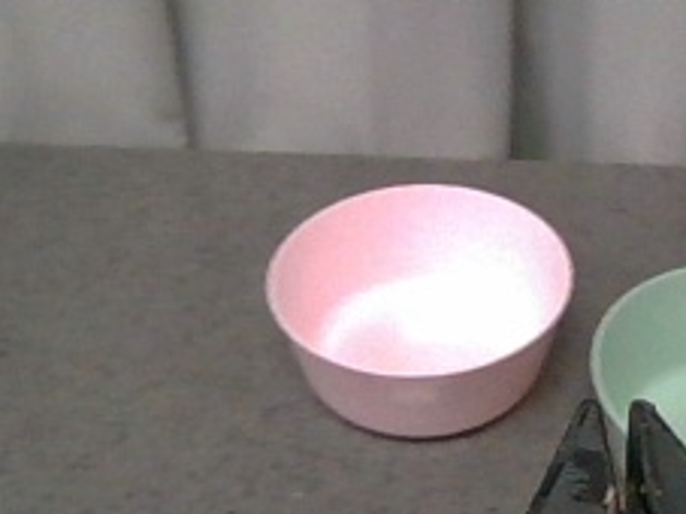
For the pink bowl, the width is 4.4 in.
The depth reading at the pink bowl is 20.8 in.
